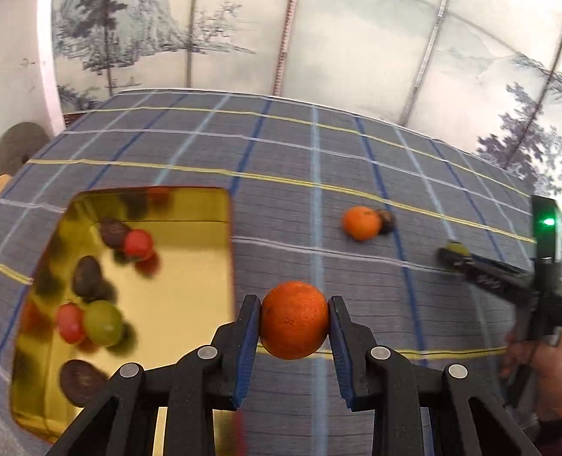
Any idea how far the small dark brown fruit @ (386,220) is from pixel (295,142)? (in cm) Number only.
22.0
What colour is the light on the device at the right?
The light is green.
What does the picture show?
A black two-fingered gripper holds a round orange fruit over a table with a plaid cloth, beside a gold tin with several fruits in it, while a hand holds another device at the right.
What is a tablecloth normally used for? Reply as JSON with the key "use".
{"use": "covering a table"}
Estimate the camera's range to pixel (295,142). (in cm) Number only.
43.5
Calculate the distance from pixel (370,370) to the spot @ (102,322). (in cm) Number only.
18.7
